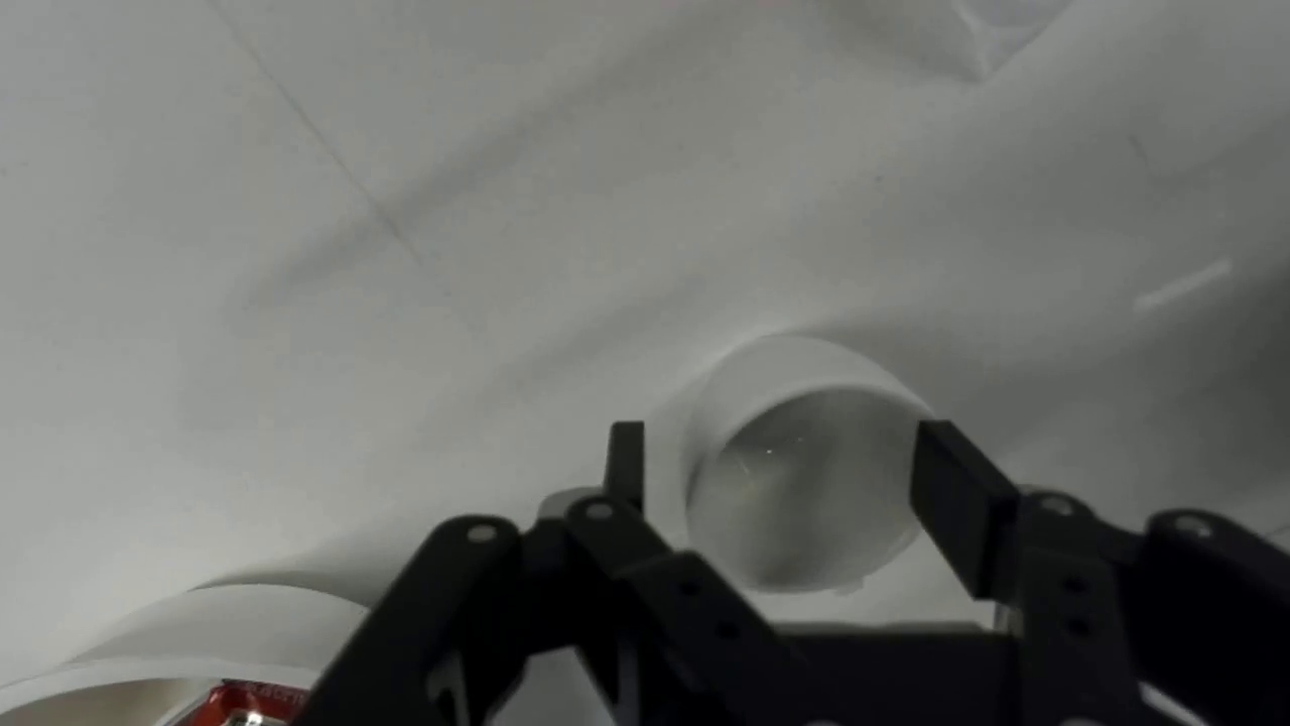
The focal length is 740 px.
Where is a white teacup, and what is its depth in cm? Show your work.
Pixel: (805, 470)
Edge pixels: (791, 592), (816, 339)
Size in the image = sqrt((816 - 791)^2 + (592 - 339)^2) = 254 px
Physical size ≈ 7.1 cm
Distance = focal length * physical size / size in the image = 740 * 7.1 / 254 = 20.7 cm
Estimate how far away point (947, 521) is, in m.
0.149
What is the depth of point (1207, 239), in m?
0.208
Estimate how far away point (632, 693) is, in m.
0.104
